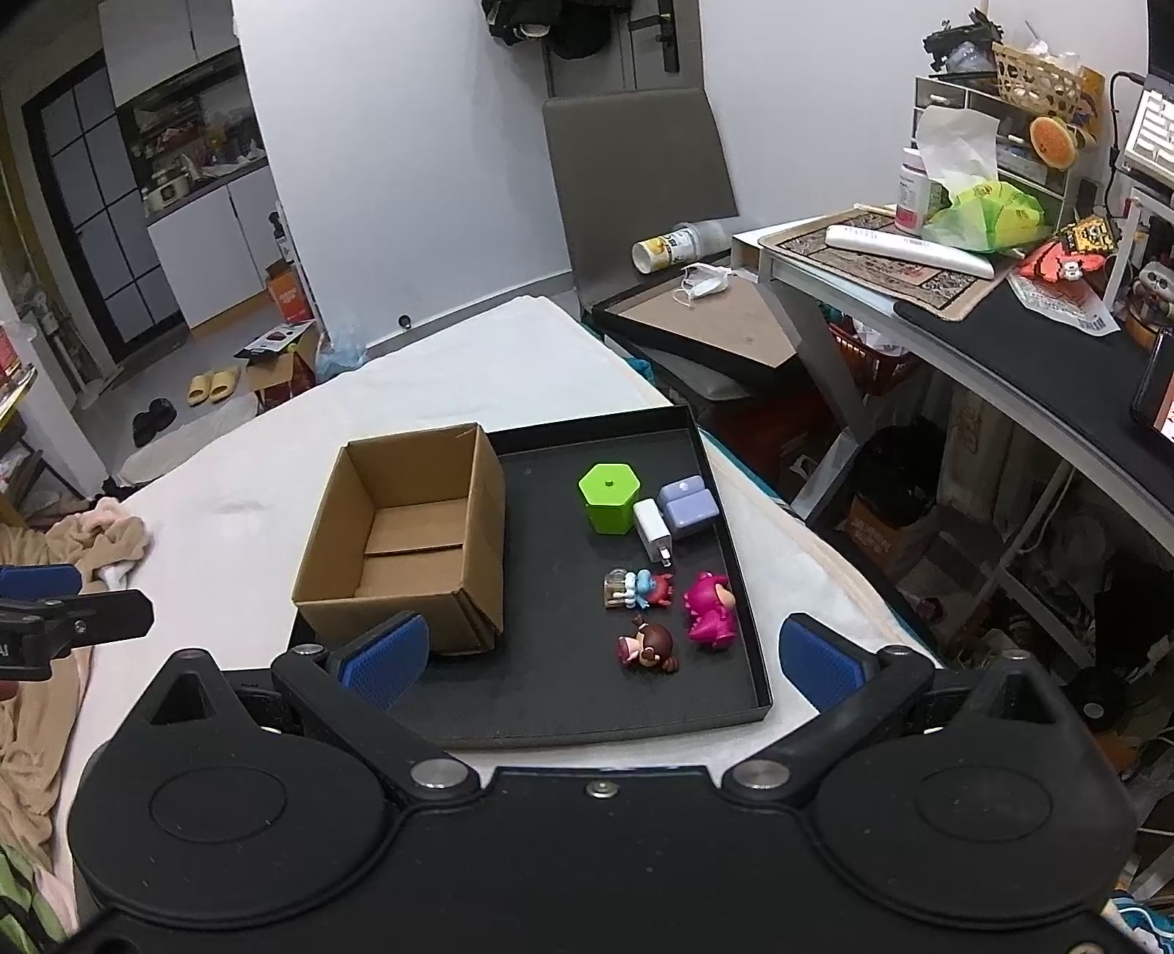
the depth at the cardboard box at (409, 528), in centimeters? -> roughly 54.6 cm
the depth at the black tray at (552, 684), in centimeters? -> roughly 42.5 cm
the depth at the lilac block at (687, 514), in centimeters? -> roughly 48.6 cm
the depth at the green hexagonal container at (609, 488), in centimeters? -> roughly 50.5 cm
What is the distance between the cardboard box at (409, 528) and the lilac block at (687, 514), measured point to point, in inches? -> roughly 11.2 in
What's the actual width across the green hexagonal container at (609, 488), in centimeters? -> roughly 4.8 cm
